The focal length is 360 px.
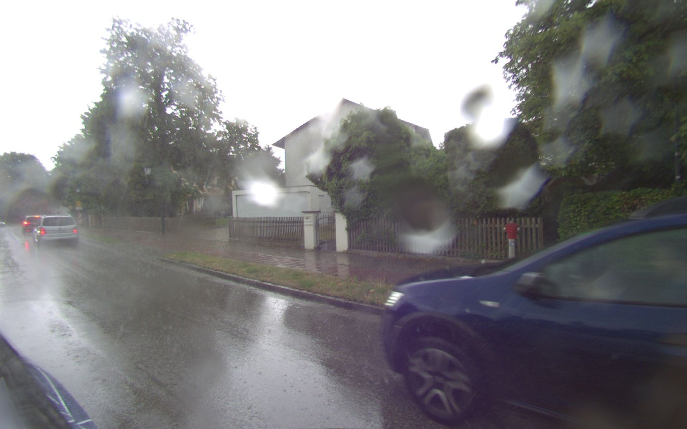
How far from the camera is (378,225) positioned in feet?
34.9

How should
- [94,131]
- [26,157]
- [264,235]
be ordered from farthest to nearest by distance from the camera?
[26,157] → [94,131] → [264,235]

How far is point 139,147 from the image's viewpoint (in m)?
28.6

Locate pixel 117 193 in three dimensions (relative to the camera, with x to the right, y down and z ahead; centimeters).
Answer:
(-1786, -153, 2883)

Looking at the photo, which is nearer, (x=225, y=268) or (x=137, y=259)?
(x=225, y=268)

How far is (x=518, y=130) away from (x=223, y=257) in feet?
29.3

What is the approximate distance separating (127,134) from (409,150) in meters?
22.8

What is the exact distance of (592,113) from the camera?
24.4ft

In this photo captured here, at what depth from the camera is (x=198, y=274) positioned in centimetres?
949

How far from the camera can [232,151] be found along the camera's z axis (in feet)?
88.6

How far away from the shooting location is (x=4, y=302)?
6.52 m

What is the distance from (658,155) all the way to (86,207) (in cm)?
5011

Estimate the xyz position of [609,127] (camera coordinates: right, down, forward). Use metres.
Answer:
(5.93, -1.83, 7.80)

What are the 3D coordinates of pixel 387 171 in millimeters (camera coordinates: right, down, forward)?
(1505, -1237, 10866)

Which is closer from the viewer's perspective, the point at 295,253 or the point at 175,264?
the point at 175,264

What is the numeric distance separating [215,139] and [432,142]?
2142 centimetres

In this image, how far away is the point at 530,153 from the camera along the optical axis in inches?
313

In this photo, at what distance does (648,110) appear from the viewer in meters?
8.33

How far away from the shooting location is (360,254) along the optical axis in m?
11.0

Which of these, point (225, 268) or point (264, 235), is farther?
point (264, 235)

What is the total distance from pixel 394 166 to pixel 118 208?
2892cm

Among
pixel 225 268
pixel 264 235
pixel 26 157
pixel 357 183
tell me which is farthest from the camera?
pixel 26 157

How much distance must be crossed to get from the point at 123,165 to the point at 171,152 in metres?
3.40
